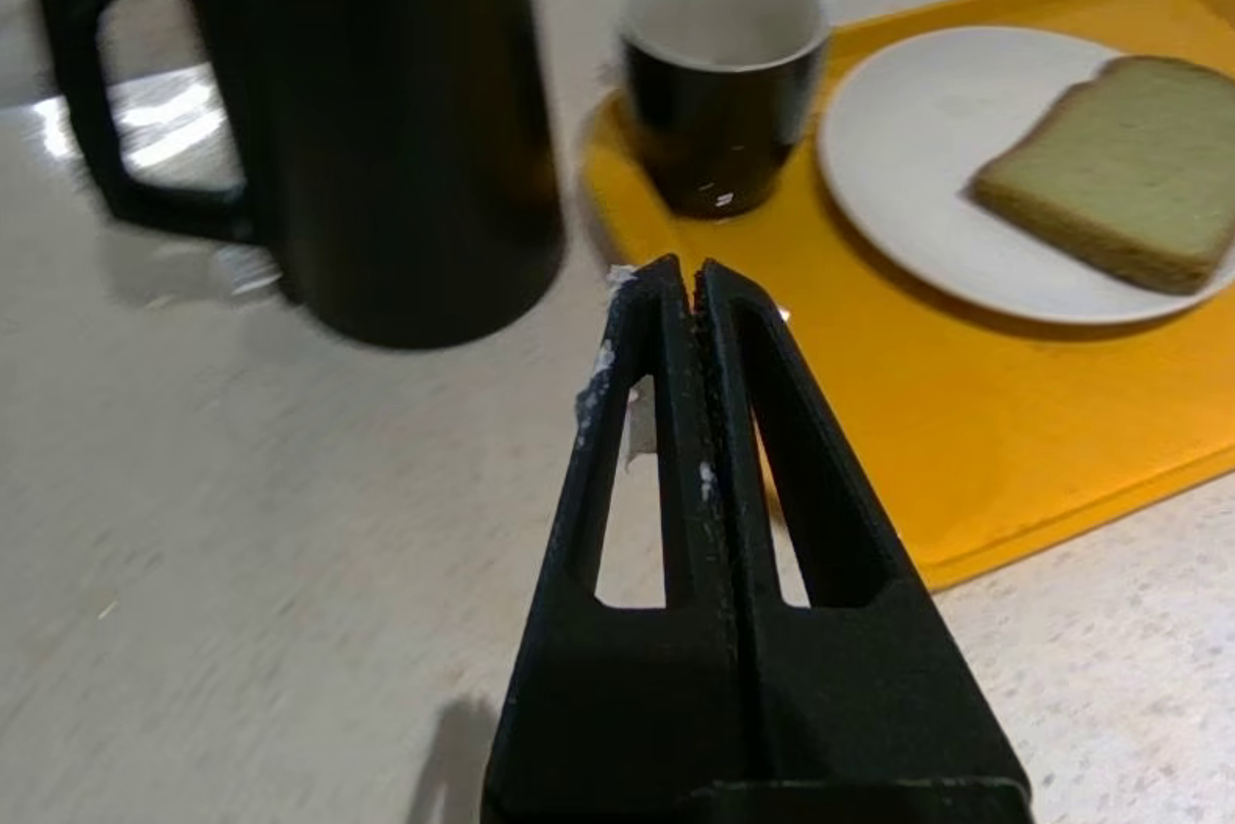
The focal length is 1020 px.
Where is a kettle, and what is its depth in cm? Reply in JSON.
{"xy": [375, 61], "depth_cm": 32.9}
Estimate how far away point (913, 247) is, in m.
0.44
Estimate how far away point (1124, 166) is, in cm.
46.0
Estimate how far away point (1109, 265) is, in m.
0.44
